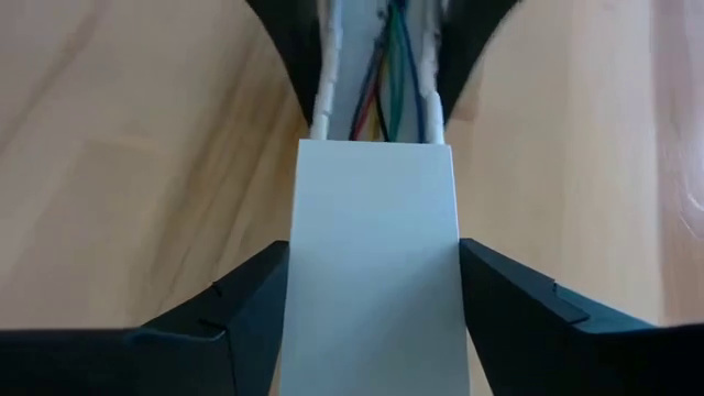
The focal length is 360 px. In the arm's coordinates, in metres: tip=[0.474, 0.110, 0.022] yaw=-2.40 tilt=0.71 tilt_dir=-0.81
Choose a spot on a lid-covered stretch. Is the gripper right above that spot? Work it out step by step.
Lid-covered stretch: at (314, 274)
Where the gripper would land: (385, 259)
Gap right in the image ≈ -0.020 m
Gap up in the image ≈ -0.007 m
Image right, in the arm's axes = (cos(yaw), sin(yaw)) = (cos(-2.40), sin(-2.40)) = (-0.737, -0.675)
Image up, in the arm's axes = (-sin(yaw), cos(yaw)) = (0.675, -0.737)
Move = gap right · image right + gap up · image up = -0.020 · (-0.737, -0.675) + (-0.007) · (0.675, -0.737) = (0.010, 0.019) m
Goal = tip + move = (0.474, 0.110) + (0.010, 0.019) = (0.484, 0.129) m
Distance to move = √(0.010² + 0.019²) = 0.021 m
Lined up (within 0.02 m)? 0.021 ≥ 0.02, so no
